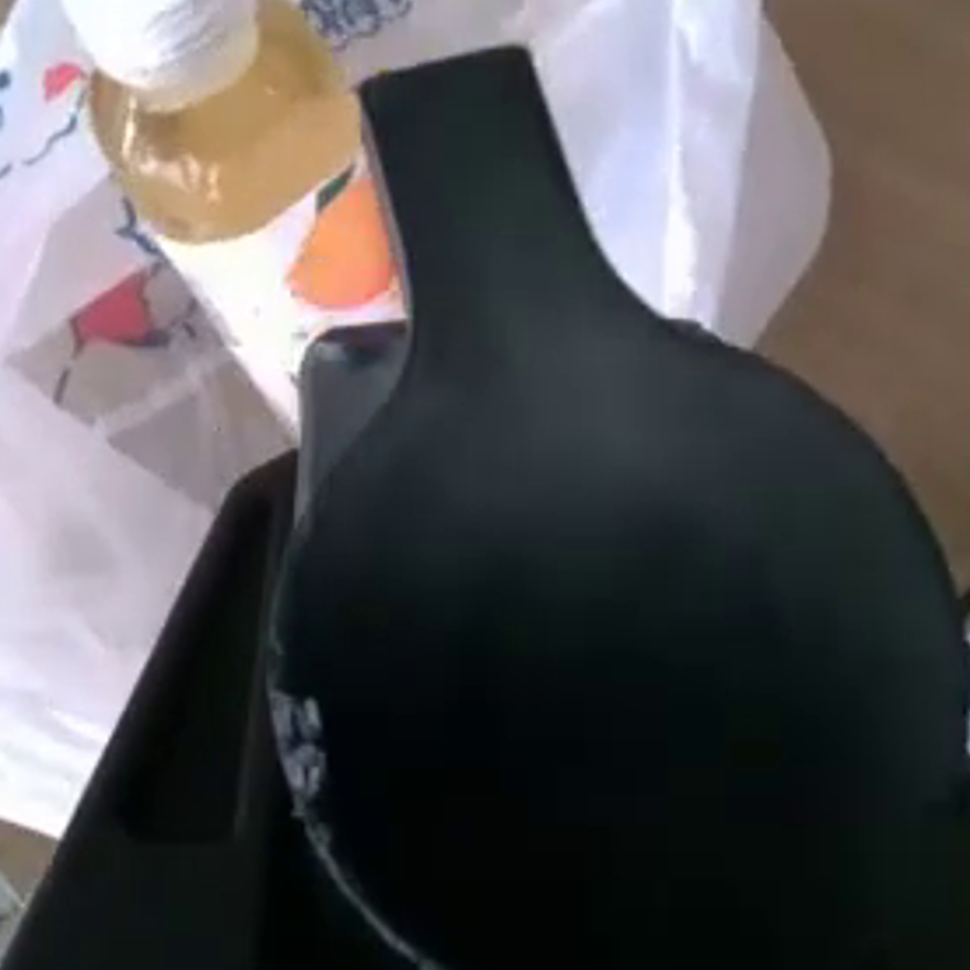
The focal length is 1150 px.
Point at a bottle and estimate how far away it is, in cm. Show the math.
Position in the image: (222, 99)
Edges: (136, 205), (344, 83)
Size in the image = √((344 − 136)² + (205 − 83)²) = 241 px
Physical size ≈ 5.7 cm
Distance from the camera = focal length × physical size ÷ size in the image = 1150 × 5.7 ÷ 241 = 27.2 cm
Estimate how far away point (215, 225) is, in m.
0.27
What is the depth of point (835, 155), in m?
0.40
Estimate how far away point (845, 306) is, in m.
0.37
